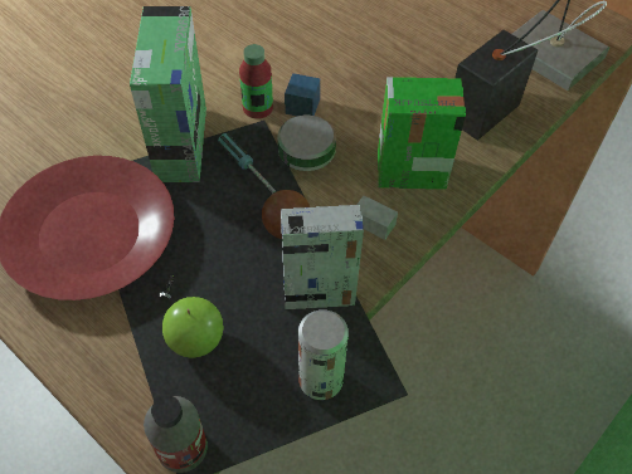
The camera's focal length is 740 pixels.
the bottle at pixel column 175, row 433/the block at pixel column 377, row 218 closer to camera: The bottle
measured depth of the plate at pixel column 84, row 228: 1.010 m
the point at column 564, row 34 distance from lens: 1.210 m
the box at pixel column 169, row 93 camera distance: 0.913 m
